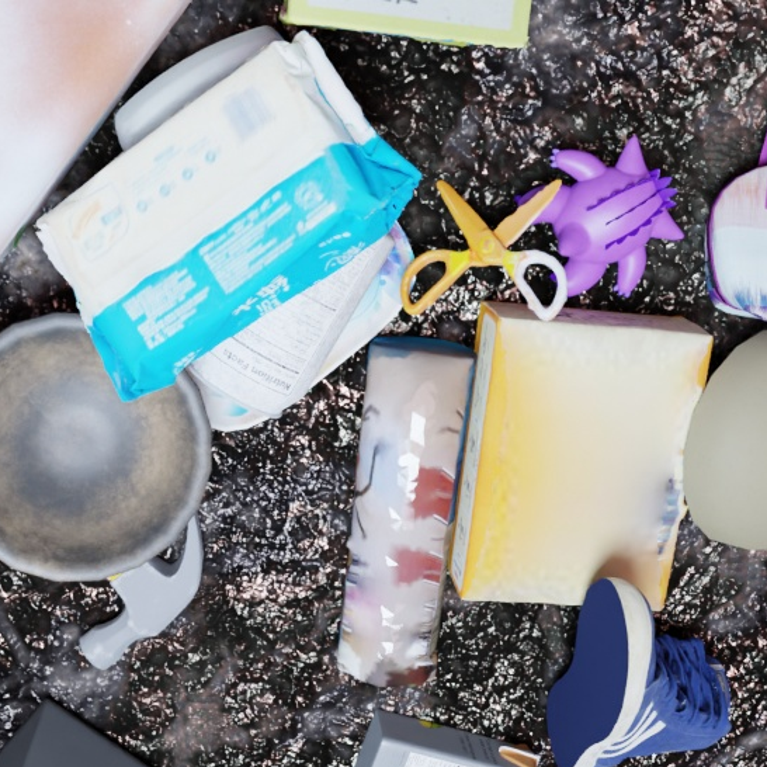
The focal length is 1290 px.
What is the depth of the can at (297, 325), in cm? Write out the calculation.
Edges: (193, 376), (396, 242)
Actual size ≈ 14.9 cm
Size in pixels = √((396 - 193)² + (376 - 242)²) = 243 px
Distance = focal length × actual size / size in pixels = 1290 × 14.9 / 243 = 79.1 cm
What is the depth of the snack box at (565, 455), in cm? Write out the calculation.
Edges: (598, 311), (561, 605)
Actual size ≈ 19.8 cm
Size in pixels = √((598 - 561)² + (605 - 311)²) = 296 px
Distance = focal length × actual size / size in pixels = 1290 × 19.8 / 296 = 86.3 cm
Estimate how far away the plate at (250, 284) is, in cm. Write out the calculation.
Edges: (105, 369), (405, 159)
Actual size ≈ 23.3 cm
Size in pixels = √((405 - 105)² + (369 - 159)²) = 366 px
Distance = focal length × actual size / size in pixels = 1290 × 23.3 / 366 = 82.1 cm
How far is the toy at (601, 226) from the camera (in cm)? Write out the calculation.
Edges: (628, 139), (628, 295)
Actual size ≈ 9.9 cm
Size in pixels = 295 - 139 = 156 px
Distance = focal length × actual size / size in pixels = 1290 × 9.9 / 156 = 81.9 cm
